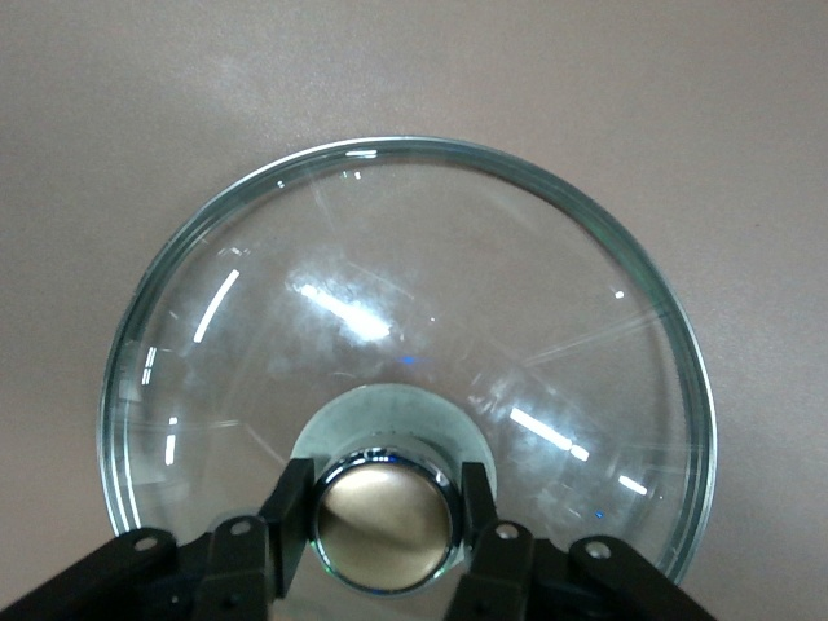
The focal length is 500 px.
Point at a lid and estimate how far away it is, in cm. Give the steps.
Pixel: (378, 294)
Opposite edges: (106, 378), (705, 378)
Span in pixels = 705 - 106 = 599 px
Real span: about 23.6 cm
Depth = focal length * real span / span in pixels = 500 * 23.6 / 599 = 19.7 cm
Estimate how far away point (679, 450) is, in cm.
19.7
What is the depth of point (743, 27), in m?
0.188
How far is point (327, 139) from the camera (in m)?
0.198
